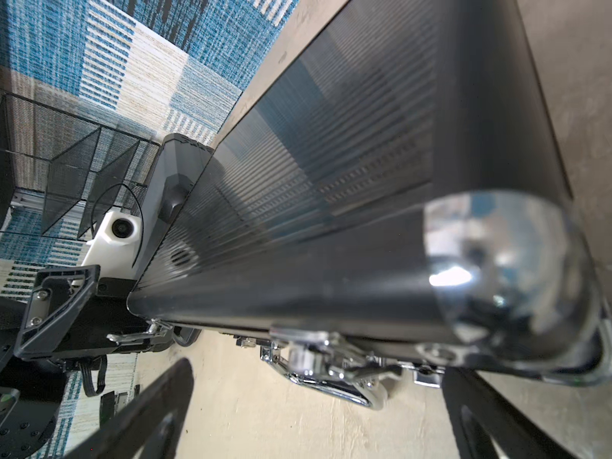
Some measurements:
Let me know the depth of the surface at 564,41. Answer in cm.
About 13 cm
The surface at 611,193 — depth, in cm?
About 10 cm
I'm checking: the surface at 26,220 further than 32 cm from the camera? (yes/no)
Yes
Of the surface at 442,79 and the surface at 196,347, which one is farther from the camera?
The surface at 196,347
